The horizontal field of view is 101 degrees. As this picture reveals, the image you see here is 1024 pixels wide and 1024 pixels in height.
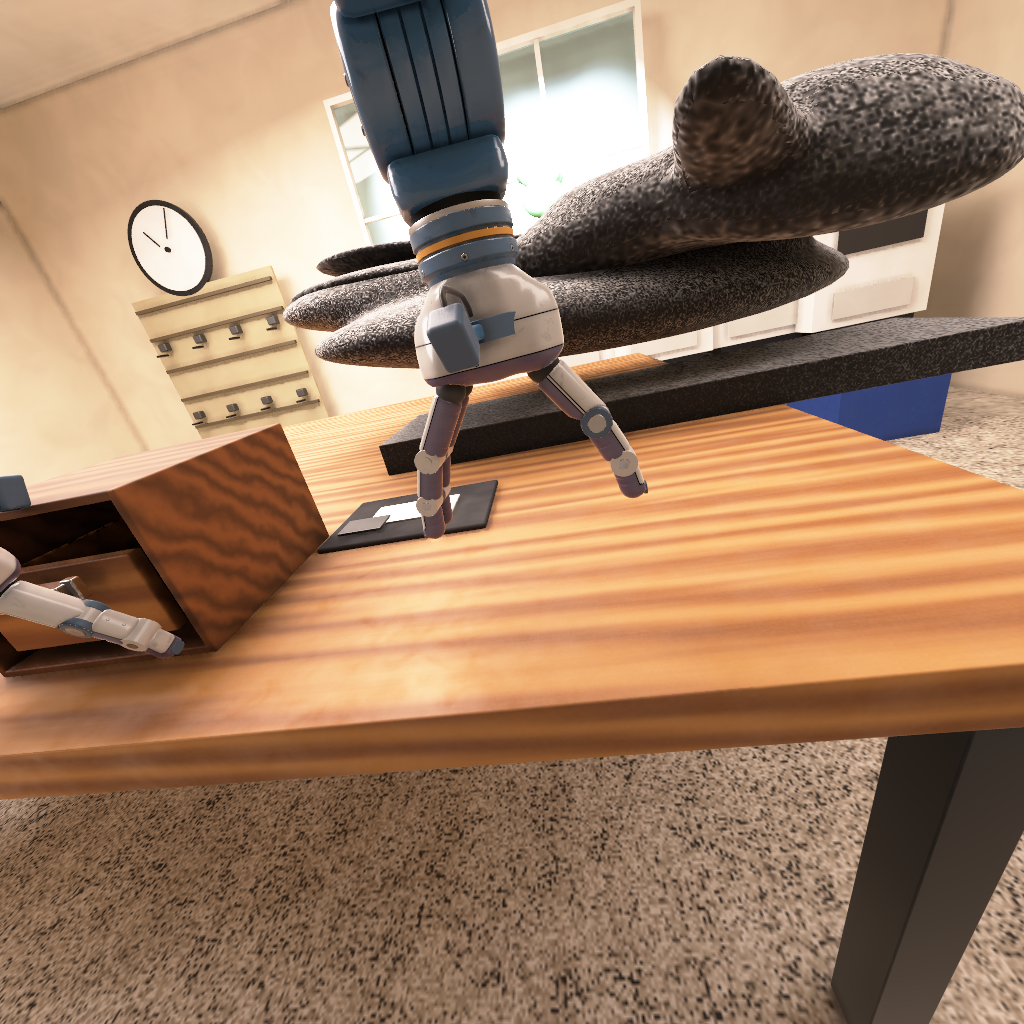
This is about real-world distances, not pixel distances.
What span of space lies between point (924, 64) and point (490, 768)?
1.41m

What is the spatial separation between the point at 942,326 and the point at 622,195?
1.892 ft

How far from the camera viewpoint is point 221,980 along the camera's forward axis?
751 mm

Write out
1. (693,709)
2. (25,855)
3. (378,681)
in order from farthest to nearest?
(25,855) > (378,681) > (693,709)

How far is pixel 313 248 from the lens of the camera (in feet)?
10.16

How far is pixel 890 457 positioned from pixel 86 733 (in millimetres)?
768

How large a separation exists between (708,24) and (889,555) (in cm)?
374.1

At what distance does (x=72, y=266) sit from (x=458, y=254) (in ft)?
16.11

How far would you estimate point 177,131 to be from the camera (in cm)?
285.6

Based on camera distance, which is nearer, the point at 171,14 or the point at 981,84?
the point at 981,84

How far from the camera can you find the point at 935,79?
51.5cm

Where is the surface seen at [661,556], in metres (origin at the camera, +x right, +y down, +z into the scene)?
(0.131, 0.039, 0.366)

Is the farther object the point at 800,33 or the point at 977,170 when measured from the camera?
the point at 800,33

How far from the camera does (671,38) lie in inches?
98.55

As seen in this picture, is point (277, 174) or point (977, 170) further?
point (277, 174)

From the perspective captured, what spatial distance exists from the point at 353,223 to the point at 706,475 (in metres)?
3.52

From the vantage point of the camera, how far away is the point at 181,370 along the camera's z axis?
132.80 inches

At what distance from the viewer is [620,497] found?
0.49 metres

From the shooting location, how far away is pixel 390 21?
0.593ft

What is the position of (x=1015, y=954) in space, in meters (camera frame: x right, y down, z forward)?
(0.718, 0.631, 0.594)

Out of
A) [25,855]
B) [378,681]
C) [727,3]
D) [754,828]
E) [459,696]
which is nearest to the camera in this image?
[459,696]

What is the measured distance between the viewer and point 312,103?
2.74 m

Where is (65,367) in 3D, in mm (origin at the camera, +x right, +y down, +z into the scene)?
(-3592, -1162, 3348)
